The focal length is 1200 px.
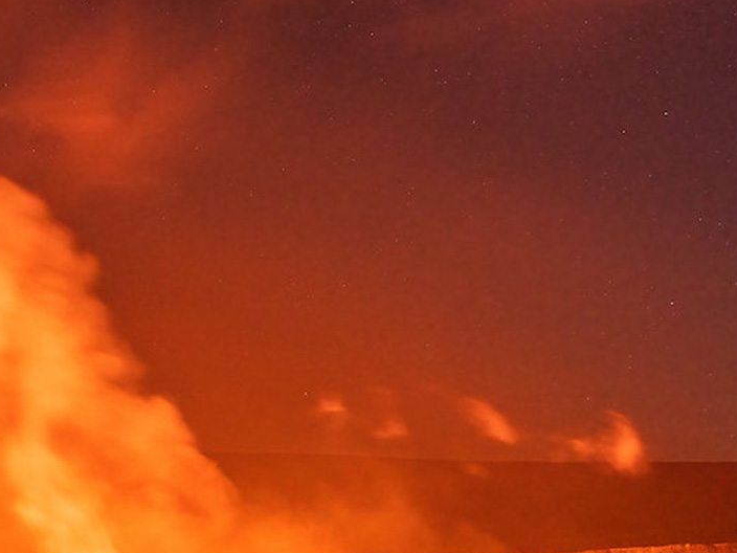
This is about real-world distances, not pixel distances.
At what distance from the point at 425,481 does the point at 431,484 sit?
1.32 meters

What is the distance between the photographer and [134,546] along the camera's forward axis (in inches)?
1886

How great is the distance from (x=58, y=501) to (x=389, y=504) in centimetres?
2915

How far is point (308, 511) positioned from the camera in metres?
66.5

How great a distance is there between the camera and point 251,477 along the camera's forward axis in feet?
244

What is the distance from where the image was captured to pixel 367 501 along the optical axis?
69230 millimetres

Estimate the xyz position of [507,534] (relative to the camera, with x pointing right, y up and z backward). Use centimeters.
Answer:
(622, -1182, -5576)

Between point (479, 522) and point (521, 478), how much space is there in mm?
12632

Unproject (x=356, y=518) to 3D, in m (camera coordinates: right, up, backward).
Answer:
(-0.65, -13.12, -64.83)

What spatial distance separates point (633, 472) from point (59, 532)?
4029cm

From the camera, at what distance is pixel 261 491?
69745 millimetres

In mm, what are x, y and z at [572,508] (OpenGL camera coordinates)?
(10144, -11859, -62741)

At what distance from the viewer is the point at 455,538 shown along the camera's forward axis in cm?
5578

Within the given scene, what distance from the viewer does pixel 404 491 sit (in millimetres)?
71037

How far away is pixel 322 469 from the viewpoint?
257 ft

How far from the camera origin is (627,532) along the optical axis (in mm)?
53163
